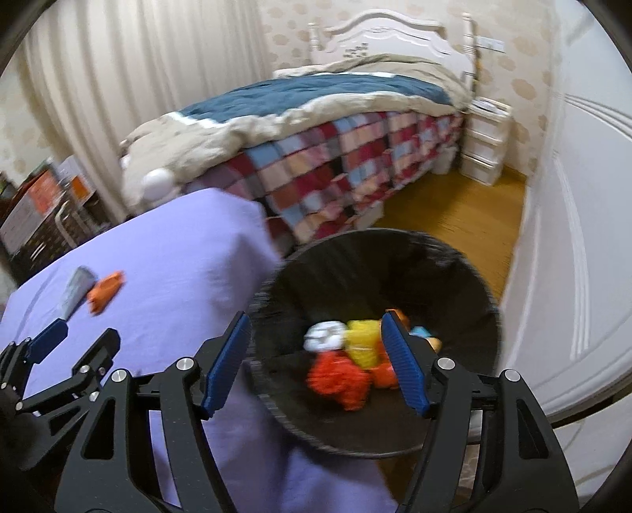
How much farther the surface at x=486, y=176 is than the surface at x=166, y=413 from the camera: 1240 mm.
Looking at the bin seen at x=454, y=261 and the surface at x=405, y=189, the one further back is the surface at x=405, y=189.
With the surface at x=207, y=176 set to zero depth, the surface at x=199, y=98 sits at 1161 mm.
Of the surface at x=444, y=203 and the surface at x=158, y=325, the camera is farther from the surface at x=444, y=203.
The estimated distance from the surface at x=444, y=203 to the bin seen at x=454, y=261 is 1161 mm.
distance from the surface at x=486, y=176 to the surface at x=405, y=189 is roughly 629 mm
